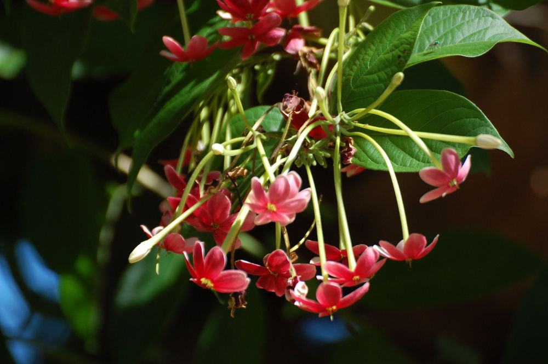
depth of the overlapping leaf at (422, 120)
Measure in cm. Round it. Digits only.

32

